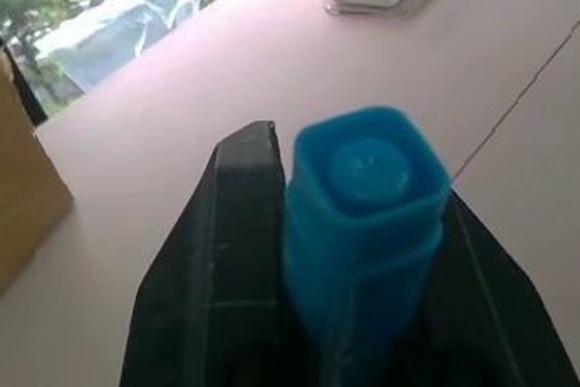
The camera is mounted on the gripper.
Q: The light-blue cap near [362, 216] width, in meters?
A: Probably around 0.013 meters.
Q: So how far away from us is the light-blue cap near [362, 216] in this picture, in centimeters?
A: 5.7 centimeters, roughly.
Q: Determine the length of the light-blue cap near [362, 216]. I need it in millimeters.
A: Looks like 27 millimeters.
